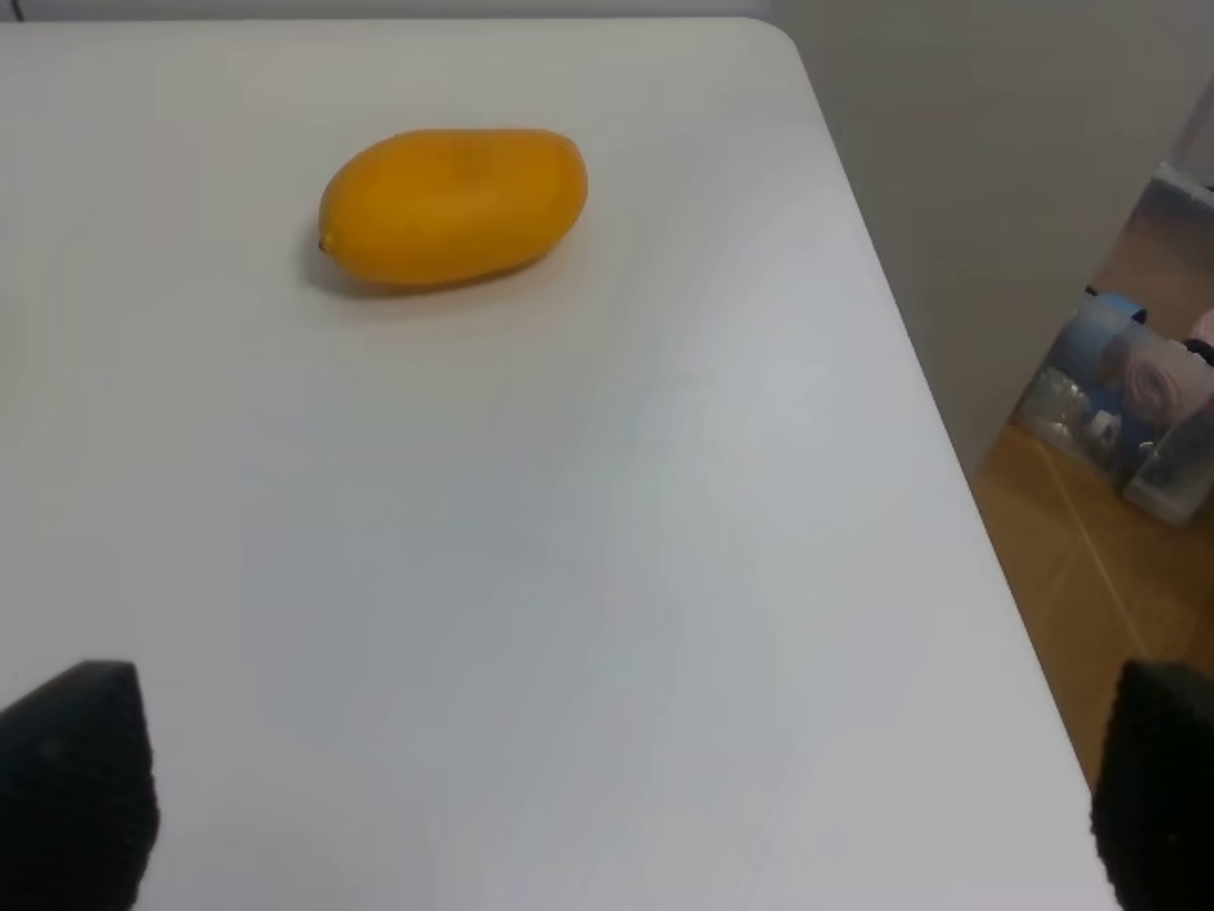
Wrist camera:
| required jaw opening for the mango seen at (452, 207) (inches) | 2.7 |
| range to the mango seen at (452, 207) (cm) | 47.0 |
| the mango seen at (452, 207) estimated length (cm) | 11.1 |
